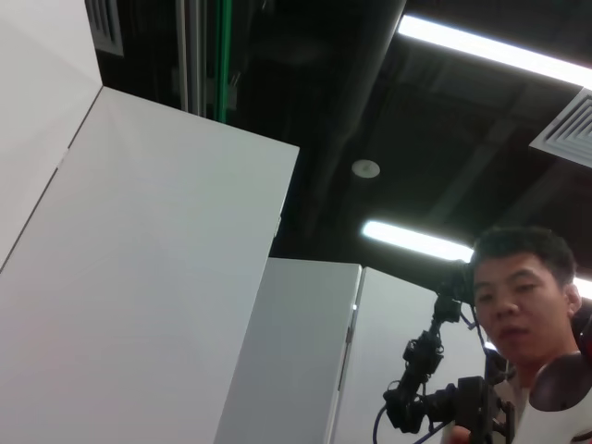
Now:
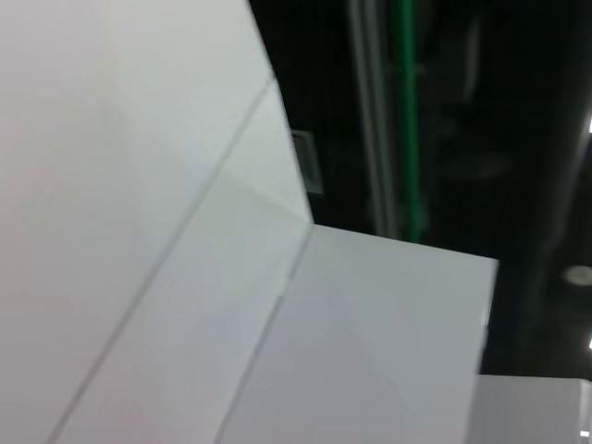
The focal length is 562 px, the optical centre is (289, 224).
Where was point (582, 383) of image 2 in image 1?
[359, 267]
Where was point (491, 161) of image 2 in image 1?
[303, 46]
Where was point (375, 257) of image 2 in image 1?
[174, 132]
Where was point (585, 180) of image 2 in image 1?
[382, 79]
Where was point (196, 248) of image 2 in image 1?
out of view
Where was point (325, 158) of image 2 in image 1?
[127, 13]
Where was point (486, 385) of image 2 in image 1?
[273, 267]
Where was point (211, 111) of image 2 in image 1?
out of view
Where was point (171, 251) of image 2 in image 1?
out of view
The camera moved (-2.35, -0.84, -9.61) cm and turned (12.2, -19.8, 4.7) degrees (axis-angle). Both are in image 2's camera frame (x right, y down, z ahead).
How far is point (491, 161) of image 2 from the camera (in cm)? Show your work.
In image 1: (303, 46)
Lens distortion: small
Without the rotation = (303, 46) rotated by (-12.2, 19.8, -4.7) degrees = (492, 156)
Parallax in y = 156 - 161 = -5 px, too small to triangulate
Depth by eye ≈ 267.3 cm
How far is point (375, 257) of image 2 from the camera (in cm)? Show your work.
In image 1: (174, 132)
Lens distortion: small
Without the rotation = (174, 132) rotated by (-12.2, 19.8, -4.7) degrees = (369, 255)
Parallax in x = 369 - 375 = -6 px, too small to triangulate
Depth by eye ≈ 113.3 cm
